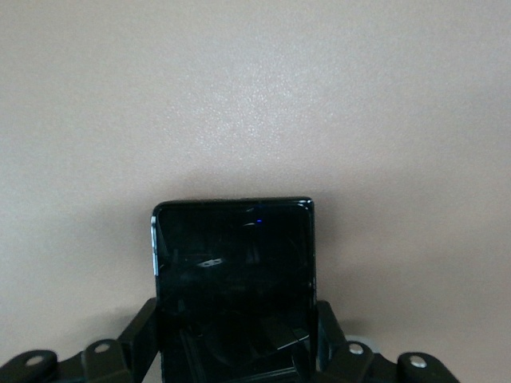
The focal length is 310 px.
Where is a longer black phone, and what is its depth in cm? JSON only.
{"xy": [235, 267], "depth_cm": 13.4}
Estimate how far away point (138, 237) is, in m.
0.144
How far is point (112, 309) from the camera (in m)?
0.147
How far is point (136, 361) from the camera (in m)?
0.122
